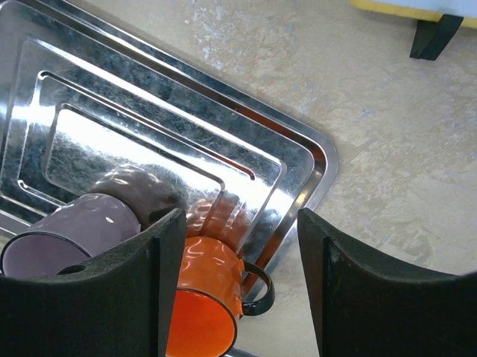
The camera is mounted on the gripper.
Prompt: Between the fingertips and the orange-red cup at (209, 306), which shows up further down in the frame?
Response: the orange-red cup at (209, 306)

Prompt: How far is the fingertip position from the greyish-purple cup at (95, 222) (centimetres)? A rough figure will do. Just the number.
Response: 17

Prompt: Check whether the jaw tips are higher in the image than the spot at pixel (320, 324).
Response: yes

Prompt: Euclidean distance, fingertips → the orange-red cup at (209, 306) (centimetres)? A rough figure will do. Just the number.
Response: 20

